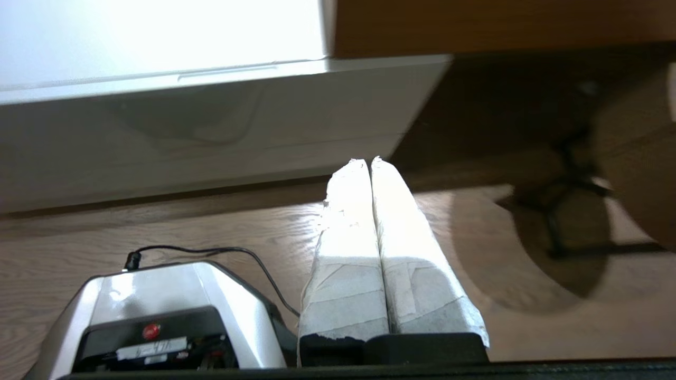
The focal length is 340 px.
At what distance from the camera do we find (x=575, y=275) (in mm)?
983

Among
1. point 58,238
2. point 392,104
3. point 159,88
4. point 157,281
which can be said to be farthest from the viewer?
point 58,238

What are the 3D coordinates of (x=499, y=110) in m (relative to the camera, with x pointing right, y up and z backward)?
(0.513, 0.257, -1.075)

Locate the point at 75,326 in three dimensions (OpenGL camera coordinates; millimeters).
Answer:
(-509, -262, -650)

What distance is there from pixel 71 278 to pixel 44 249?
0.11 m

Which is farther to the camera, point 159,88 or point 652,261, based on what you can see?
point 652,261

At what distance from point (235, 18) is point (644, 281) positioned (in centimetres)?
127.9

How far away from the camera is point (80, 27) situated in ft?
1.34

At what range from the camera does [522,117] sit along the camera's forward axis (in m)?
1.08

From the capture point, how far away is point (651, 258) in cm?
101.4

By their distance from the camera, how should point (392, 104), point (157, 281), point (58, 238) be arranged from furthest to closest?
point (58, 238), point (157, 281), point (392, 104)

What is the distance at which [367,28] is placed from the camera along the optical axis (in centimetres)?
36.4

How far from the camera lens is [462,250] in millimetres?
975

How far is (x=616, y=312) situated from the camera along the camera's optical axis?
3.171 feet

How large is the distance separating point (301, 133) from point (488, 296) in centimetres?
72.1

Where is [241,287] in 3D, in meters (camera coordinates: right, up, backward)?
(-0.199, -0.196, -0.692)

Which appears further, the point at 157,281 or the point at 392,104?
the point at 157,281

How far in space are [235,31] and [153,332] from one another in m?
0.58

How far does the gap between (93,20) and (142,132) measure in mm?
158

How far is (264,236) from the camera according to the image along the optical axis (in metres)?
0.95

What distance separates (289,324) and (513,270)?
65.0cm

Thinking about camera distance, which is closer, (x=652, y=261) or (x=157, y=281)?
(x=157, y=281)

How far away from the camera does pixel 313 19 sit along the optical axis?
0.42m
